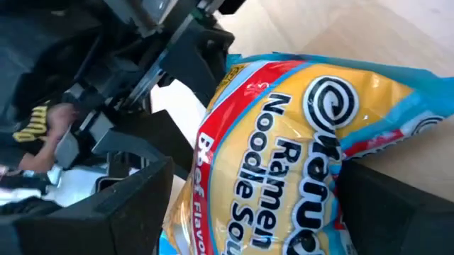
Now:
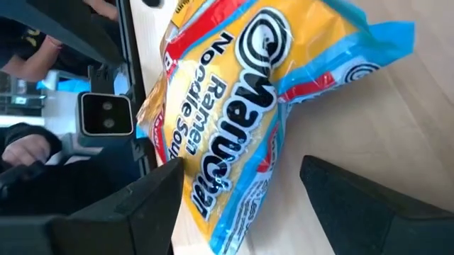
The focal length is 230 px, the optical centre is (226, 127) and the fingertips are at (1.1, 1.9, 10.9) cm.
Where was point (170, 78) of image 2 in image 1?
[212, 159]
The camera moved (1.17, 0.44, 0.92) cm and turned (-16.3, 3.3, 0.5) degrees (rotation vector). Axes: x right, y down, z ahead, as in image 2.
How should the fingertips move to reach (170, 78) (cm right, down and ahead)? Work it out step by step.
In image 1: (212, 159)
Lens distortion: small
Corrected for the turn = (212, 159) rotated by (16.3, -3.3, -0.5) degrees = (199, 93)
Shift in x = 199 - 170 = 29 px
Pixels from centre = 199 - 226 = -27 px
Depth = (focal length * move right - pixels from centre * move ahead) / shift = (230 * 1.17 - (-27) * 0.92) / 29 = (269.1 - (-24.84)) / 29 = 293.94 / 29 = 10.1 cm
Right of the camera = (x - centre x) * depth / focal length = (170 - 226) * 10.1 / 230 = -2.5 cm
Down from the camera = (y - centre y) * depth / focal length = (78 - 127) * 10.1 / 230 = -2.2 cm
From the fingertips = (right, down, depth) - fingertips = (-2.5, -2.2, 10.1) - (1.1, 1.9, 10.9) = (-3.6, -4.1, -0.8) cm
Would the fingertips close on that exact spot? no
